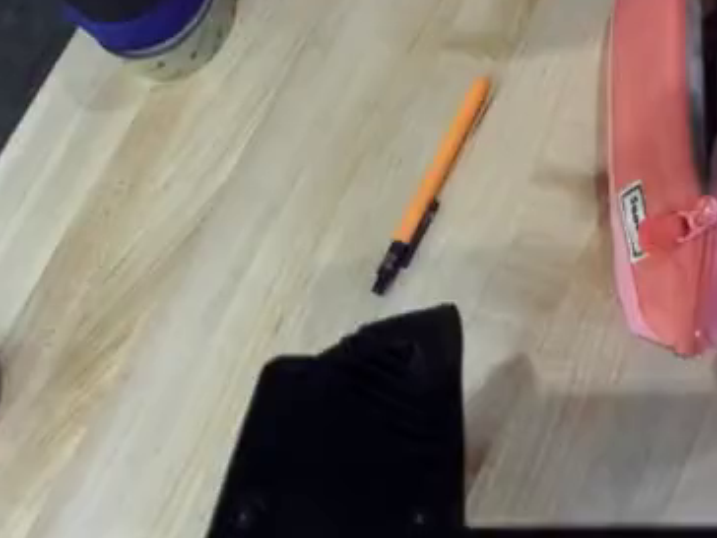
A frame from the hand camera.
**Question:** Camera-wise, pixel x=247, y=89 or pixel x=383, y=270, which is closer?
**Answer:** pixel x=383, y=270

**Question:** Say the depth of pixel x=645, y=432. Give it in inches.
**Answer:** 13.7 in

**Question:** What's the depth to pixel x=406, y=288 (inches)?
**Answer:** 16.3 in

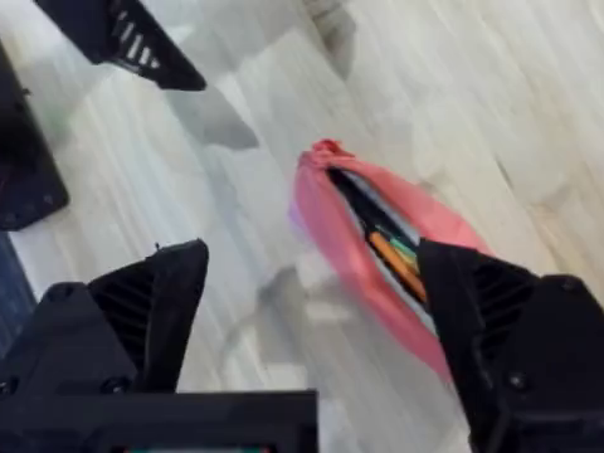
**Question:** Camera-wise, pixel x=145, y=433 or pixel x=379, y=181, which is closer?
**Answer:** pixel x=145, y=433

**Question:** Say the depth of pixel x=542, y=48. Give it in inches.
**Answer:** 16.3 in

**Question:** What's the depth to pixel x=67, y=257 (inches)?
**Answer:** 17.7 in

